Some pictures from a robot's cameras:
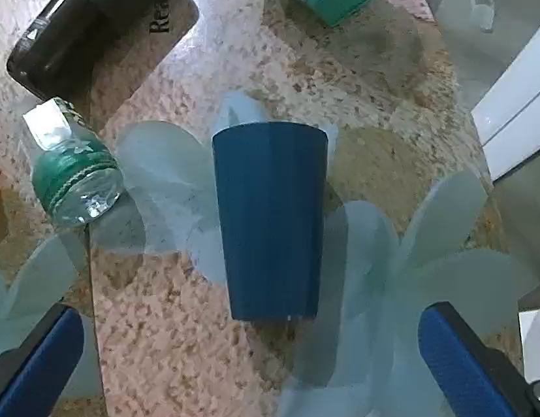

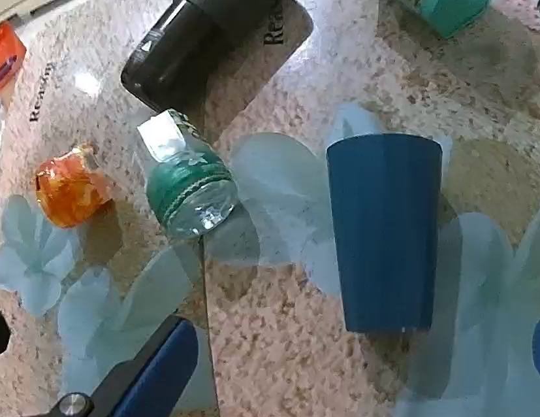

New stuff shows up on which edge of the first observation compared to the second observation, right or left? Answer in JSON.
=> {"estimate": "right"}
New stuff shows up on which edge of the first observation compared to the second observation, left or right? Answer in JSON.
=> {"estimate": "right"}
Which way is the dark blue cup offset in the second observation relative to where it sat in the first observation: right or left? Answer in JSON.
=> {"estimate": "right"}
